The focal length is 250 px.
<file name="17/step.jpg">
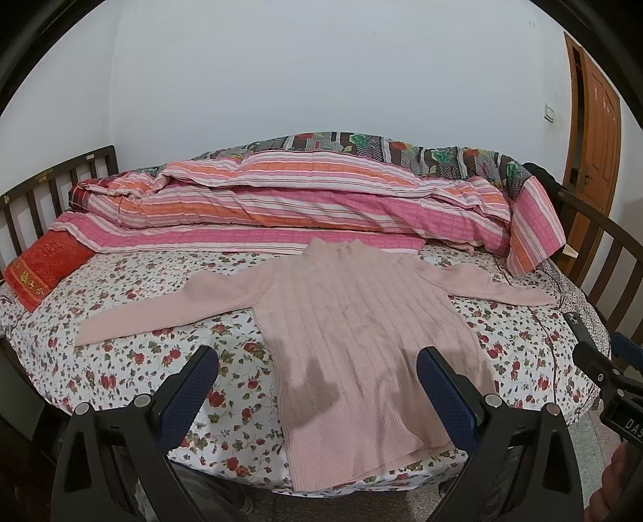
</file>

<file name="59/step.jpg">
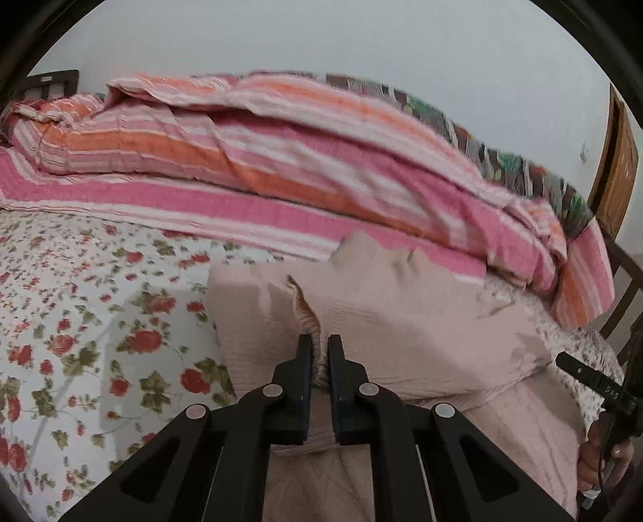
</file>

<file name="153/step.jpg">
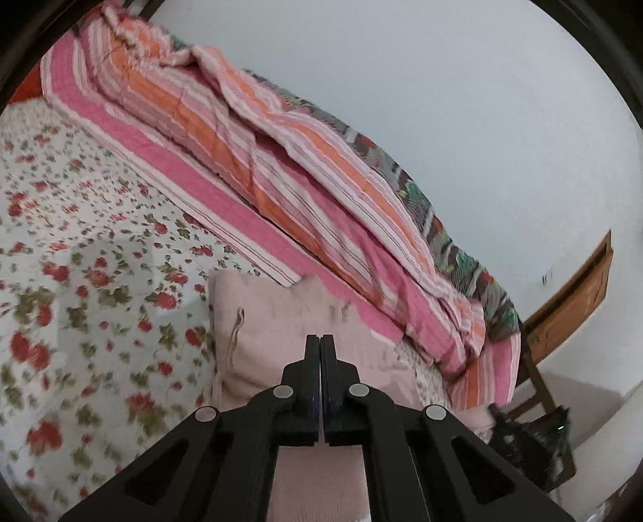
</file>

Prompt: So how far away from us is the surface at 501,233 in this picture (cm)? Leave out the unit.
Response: 71.9

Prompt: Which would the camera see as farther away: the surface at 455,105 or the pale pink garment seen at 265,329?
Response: surface at 455,105

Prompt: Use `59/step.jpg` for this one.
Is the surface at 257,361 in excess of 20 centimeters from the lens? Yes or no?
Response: no

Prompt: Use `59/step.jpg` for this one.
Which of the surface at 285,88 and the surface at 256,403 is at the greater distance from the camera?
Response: surface at 285,88

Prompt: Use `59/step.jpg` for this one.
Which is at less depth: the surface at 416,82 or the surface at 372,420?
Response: surface at 372,420

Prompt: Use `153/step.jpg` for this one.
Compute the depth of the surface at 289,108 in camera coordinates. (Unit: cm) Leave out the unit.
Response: 41.0

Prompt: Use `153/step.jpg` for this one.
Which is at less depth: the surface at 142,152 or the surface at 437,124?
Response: surface at 142,152

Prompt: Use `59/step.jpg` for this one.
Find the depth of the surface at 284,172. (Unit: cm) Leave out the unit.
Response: 31.1

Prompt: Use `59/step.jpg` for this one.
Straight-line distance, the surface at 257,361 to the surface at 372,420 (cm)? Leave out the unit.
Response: 8.5

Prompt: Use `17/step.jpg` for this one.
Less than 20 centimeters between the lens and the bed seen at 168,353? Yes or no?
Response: no

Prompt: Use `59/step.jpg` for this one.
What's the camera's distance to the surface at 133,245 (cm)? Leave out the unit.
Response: 20.9

